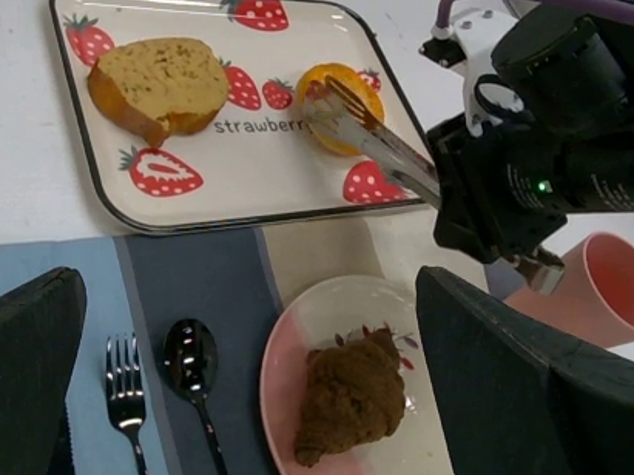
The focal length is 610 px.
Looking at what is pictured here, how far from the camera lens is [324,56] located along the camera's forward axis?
64.1 cm

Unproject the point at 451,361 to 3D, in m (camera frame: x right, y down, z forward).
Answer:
(0.027, 0.025, 0.125)

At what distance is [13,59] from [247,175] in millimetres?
210

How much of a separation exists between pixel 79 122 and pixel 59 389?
0.358 meters

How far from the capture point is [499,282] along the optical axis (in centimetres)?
59.1

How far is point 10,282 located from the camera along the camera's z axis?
0.368 metres

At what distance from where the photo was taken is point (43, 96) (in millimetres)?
455

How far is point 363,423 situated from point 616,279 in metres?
0.255

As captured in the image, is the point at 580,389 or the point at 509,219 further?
the point at 509,219

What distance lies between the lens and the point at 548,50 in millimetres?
278

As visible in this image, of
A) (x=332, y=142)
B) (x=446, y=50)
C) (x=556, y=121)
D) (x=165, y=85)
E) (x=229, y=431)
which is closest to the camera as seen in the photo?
(x=556, y=121)

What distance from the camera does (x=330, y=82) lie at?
0.532 metres

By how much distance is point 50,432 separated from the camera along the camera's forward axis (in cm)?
12.4

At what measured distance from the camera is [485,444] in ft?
0.352

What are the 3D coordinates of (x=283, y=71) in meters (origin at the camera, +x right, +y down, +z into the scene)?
(-0.035, -0.167, 0.599)

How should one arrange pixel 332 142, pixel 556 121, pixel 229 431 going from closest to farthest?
pixel 556 121, pixel 229 431, pixel 332 142

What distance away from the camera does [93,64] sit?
1.609 feet

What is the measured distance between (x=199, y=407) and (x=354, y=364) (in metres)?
0.107

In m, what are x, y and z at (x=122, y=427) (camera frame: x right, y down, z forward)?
(-0.120, 0.117, 0.368)

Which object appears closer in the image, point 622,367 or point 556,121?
point 622,367

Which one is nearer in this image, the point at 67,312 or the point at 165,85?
the point at 67,312

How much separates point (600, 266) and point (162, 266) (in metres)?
0.351

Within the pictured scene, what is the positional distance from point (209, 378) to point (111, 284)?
0.091 m
